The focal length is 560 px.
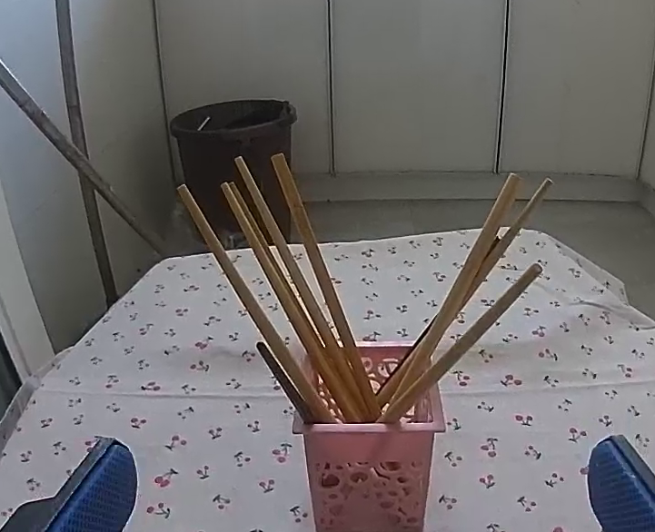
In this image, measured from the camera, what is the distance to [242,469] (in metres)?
0.38

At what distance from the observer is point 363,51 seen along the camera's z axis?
1.20 meters

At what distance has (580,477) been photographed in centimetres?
34.5

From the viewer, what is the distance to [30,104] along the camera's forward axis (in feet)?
1.78

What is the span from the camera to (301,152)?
132.5cm

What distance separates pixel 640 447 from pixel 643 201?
120.1cm

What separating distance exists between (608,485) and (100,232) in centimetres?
77.9

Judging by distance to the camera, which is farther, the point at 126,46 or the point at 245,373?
the point at 126,46

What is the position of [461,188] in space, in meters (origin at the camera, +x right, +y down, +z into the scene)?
(0.331, -0.196, 1.364)

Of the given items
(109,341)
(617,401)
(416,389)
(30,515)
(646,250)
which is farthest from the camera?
(646,250)

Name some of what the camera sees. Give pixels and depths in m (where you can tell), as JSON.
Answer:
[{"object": "mop handle", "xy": [70, 59], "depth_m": 0.635}, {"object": "dark bucket", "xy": [234, 150]}, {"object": "pink perforated utensil holder", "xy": [370, 472], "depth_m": 0.293}]

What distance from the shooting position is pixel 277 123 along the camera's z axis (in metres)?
1.04

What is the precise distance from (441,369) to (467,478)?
0.12m

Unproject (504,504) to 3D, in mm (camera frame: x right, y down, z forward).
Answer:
(116, 158, 335)

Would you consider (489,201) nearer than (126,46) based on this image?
No

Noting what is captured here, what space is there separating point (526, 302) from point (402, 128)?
0.84m

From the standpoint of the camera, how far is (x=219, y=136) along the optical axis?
3.312 feet

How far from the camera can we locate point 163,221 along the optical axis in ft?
4.11
